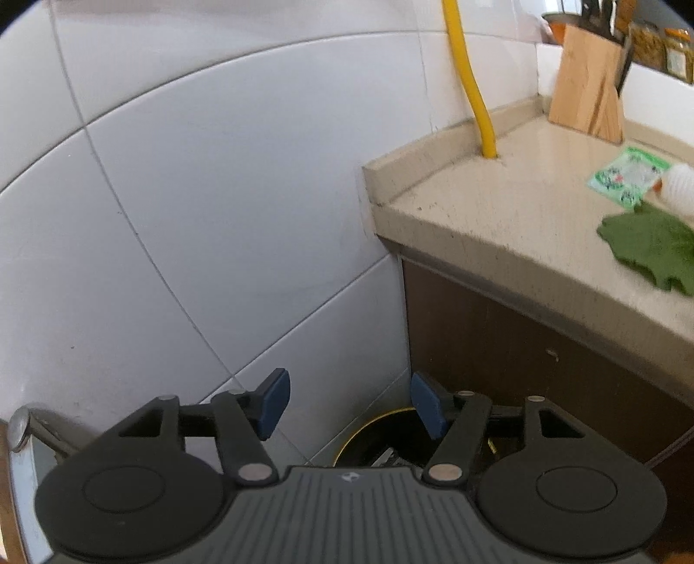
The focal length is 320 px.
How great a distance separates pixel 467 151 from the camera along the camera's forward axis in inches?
14.47

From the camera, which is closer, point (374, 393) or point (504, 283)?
point (504, 283)

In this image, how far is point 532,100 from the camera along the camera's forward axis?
481 mm

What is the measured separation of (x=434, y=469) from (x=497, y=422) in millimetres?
43

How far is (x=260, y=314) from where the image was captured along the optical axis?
281mm

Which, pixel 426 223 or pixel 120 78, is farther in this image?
pixel 426 223

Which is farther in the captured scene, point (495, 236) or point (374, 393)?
point (374, 393)

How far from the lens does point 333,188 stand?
0.915 feet

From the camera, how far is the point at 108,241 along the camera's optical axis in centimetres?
16.5

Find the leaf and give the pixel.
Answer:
(651,247)

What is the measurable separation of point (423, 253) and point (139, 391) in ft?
0.993

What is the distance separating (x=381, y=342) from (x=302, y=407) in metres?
0.136

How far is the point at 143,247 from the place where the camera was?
186mm

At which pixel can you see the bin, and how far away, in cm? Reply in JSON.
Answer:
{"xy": [382, 438], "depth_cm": 45.9}

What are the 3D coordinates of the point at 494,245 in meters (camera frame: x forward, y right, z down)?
(0.234, 0.115, -0.043)

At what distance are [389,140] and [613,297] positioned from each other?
250mm

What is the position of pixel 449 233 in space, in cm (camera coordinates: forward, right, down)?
(26.2, 8.6, -5.7)

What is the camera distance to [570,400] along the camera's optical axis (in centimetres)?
27.4

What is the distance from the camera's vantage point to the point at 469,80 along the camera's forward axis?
1.010ft
